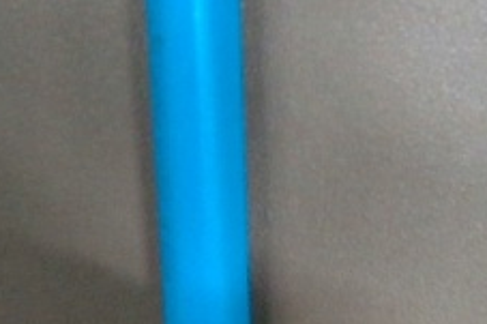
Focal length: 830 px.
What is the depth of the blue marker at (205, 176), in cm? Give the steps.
True size: about 1.4 cm
Opposite edges: (157, 179), (245, 174)
Apparent size = sqrt((245 - 157)^2 + (179 - 174)^2) = 88 px
Depth = focal length * true size / apparent size = 830 * 1.4 / 88 = 13.2 cm
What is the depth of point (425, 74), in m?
0.141
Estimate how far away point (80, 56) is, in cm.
14.3
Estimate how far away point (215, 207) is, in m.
0.134
